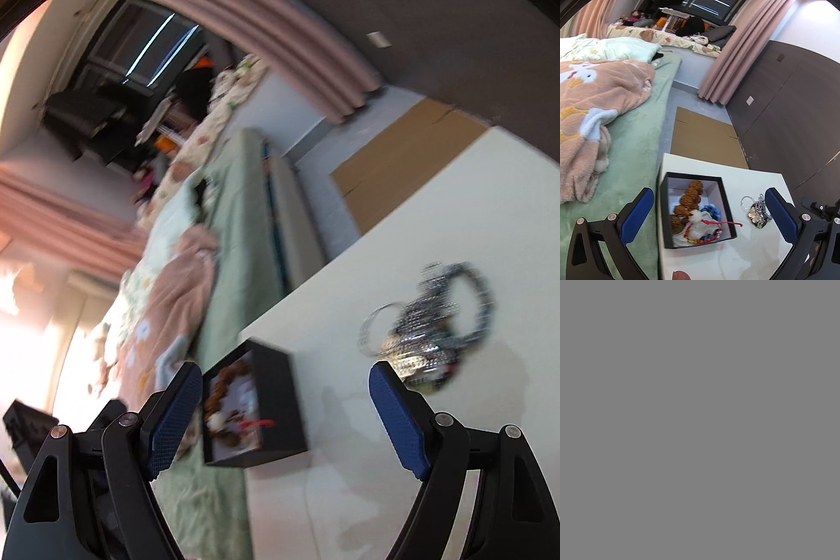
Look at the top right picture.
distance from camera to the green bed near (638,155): 26.4cm
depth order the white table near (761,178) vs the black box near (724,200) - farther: the white table
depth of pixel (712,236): 17.0cm
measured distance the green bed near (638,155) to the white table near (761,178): 36.0cm
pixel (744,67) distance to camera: 135.9cm
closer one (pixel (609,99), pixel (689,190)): pixel (689,190)
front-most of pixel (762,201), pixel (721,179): pixel (721,179)
